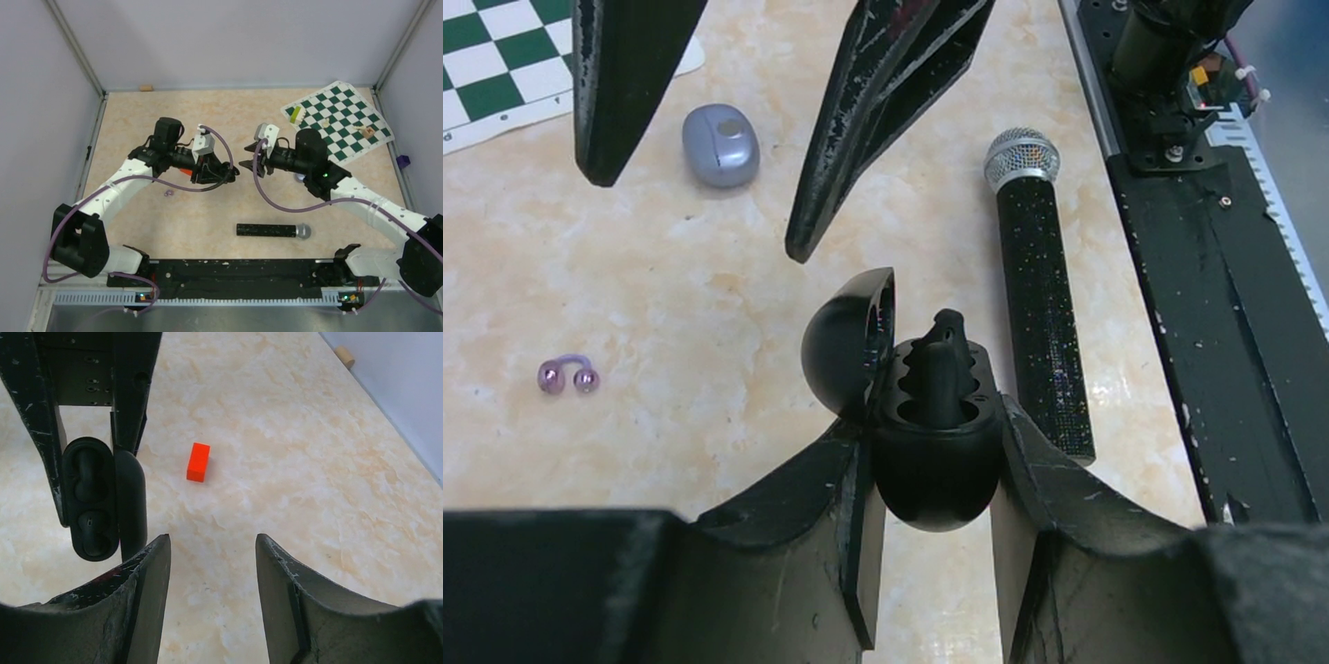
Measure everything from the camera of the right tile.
The black microphone at column 1037, row 320 is at a depth of 34.8 centimeters.
The grey-blue disc at column 721, row 146 is at a depth of 40.7 centimeters.
The spot at pixel column 1164, row 240 is at a depth of 41.4 centimeters.
The spot at pixel column 677, row 419 is at a depth of 35.1 centimeters.
The spot at pixel column 947, row 607 is at a depth of 30.9 centimeters.
The spot at pixel column 1050, row 179 is at a depth of 39.0 centimeters.
The spot at pixel column 1111, row 99 sits 46.5 centimeters from the camera.
